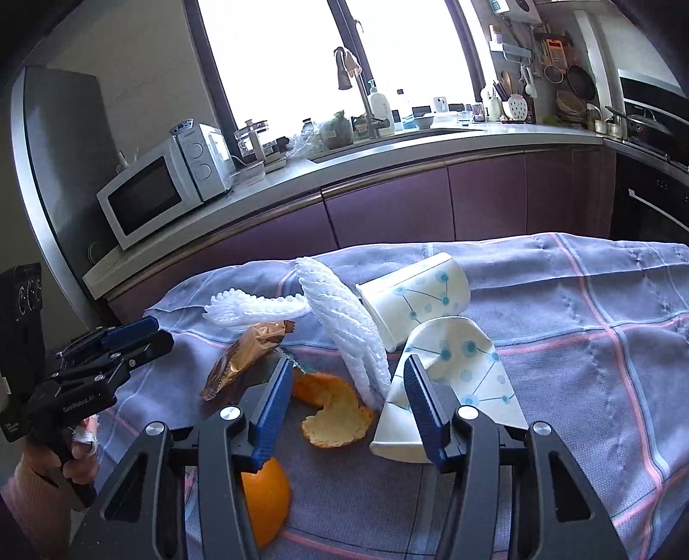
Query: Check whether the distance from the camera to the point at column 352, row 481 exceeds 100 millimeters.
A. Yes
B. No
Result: A. Yes
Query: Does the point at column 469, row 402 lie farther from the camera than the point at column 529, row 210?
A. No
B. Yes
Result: A. No
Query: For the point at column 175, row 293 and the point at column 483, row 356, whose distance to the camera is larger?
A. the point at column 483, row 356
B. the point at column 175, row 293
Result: B. the point at column 175, row 293
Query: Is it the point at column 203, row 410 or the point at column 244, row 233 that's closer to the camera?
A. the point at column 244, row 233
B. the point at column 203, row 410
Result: B. the point at column 203, row 410
